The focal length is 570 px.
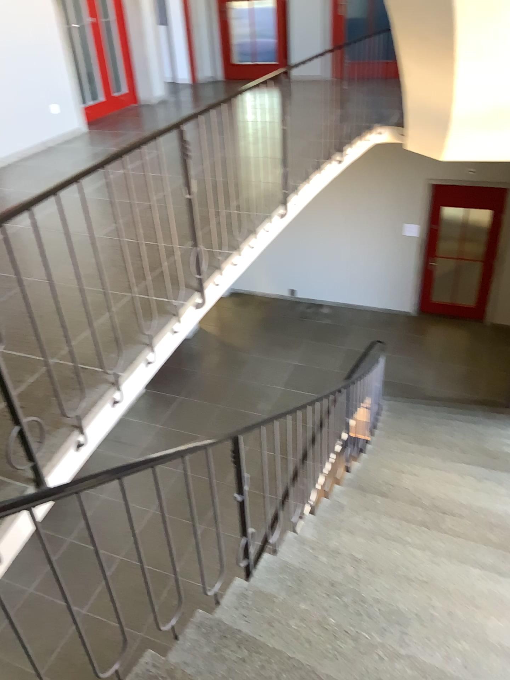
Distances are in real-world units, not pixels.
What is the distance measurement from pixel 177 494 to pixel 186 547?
0.21 meters

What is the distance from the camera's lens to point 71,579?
61.9 inches

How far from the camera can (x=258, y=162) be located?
3.91 m

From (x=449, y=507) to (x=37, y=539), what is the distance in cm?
325

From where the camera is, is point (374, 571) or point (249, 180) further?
point (249, 180)

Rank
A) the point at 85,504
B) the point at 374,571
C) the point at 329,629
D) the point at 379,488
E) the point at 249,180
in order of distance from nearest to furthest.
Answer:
1. the point at 85,504
2. the point at 329,629
3. the point at 374,571
4. the point at 249,180
5. the point at 379,488

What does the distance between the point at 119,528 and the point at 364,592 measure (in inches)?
60.0

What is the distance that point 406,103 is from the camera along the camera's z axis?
13.5 ft

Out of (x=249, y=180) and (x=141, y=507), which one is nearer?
(x=141, y=507)

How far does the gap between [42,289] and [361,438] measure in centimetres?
272

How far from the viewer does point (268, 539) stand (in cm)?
290

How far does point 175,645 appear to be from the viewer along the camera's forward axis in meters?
2.18

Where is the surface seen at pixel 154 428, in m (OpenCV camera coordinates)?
(-0.47, 0.45, 2.69)

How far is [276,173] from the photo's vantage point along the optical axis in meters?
4.01

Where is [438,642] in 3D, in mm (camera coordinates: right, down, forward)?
(788, 1325, 2418)

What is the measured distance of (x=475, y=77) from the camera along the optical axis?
353cm

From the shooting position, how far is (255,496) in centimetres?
270

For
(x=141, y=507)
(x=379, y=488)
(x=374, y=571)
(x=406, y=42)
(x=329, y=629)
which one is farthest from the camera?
(x=379, y=488)

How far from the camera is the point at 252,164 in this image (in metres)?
3.87

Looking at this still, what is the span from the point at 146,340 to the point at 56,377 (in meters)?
0.52

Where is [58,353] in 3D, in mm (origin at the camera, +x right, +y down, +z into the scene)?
(-890, 94, 2580)

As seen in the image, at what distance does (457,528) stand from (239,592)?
5.84 feet
